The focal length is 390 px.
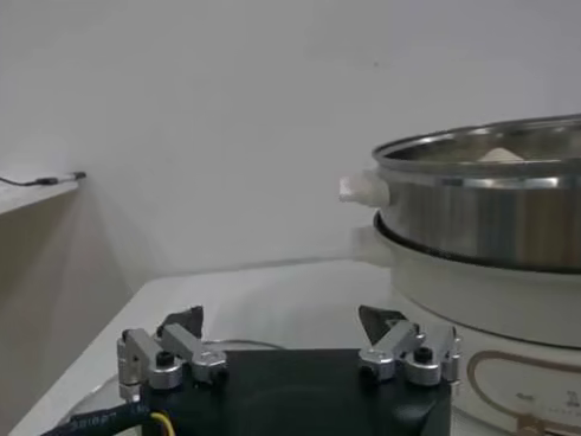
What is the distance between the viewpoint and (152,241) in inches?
27.96

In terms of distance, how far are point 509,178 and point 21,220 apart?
79.0 cm

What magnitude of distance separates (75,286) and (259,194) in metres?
0.412

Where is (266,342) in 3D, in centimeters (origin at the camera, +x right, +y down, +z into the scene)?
(-3.0, 15.2, 47.3)

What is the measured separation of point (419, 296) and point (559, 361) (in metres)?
0.103

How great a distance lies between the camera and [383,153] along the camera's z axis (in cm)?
41.4

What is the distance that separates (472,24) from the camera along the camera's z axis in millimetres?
609

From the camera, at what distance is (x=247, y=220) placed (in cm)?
69.7

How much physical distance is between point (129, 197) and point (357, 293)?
0.434 meters

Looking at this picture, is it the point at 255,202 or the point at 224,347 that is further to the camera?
the point at 255,202

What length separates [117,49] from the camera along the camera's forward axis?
0.628 metres

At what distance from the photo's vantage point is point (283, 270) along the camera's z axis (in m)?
0.686

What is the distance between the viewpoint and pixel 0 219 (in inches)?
27.51

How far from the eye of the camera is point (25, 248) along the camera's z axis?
2.347ft

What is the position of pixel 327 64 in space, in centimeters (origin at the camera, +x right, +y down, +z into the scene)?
(5.8, -24.4, 62.8)

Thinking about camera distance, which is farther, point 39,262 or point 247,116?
point 39,262

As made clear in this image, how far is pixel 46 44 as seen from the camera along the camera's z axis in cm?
62.7

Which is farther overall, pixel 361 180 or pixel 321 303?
pixel 321 303

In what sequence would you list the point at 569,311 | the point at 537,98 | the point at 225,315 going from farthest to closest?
the point at 537,98 > the point at 225,315 > the point at 569,311

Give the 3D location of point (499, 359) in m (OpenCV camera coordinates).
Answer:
(0.152, 0.103, 0.292)

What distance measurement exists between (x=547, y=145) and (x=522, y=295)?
26.7 cm

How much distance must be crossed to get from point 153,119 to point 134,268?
0.282 metres

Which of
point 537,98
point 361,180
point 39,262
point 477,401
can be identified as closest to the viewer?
point 477,401
